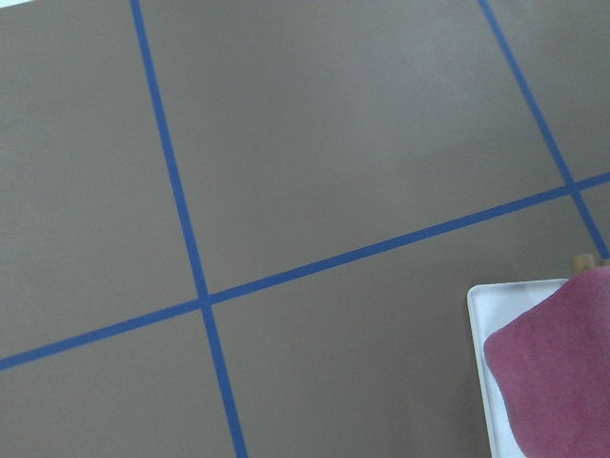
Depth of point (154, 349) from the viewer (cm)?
38.3 centimetres
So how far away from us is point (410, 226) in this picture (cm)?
44.8 centimetres
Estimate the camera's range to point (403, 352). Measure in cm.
41.0 centimetres
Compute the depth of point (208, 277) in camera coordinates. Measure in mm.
406 millimetres
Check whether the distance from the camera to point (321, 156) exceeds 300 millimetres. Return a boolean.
True
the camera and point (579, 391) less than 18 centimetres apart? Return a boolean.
False
